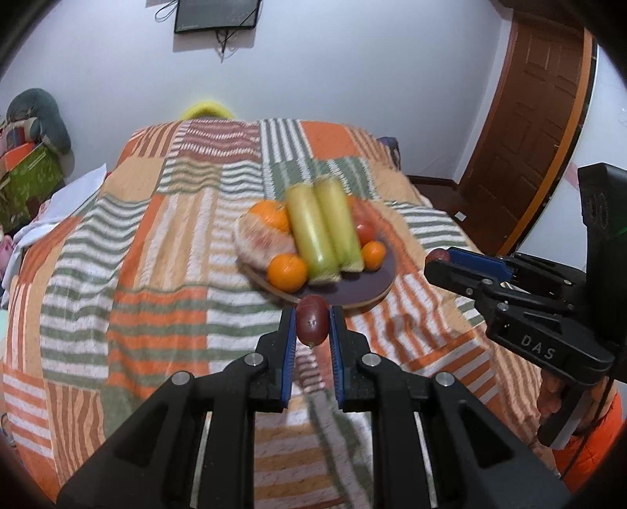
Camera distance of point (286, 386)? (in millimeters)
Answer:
About 73 millimeters.
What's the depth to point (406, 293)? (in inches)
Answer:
About 11 inches.
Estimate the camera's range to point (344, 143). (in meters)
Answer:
About 0.52 meters.
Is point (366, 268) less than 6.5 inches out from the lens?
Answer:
No.
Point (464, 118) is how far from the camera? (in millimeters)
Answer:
About 1502 millimeters.
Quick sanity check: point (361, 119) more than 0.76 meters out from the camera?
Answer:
Yes.
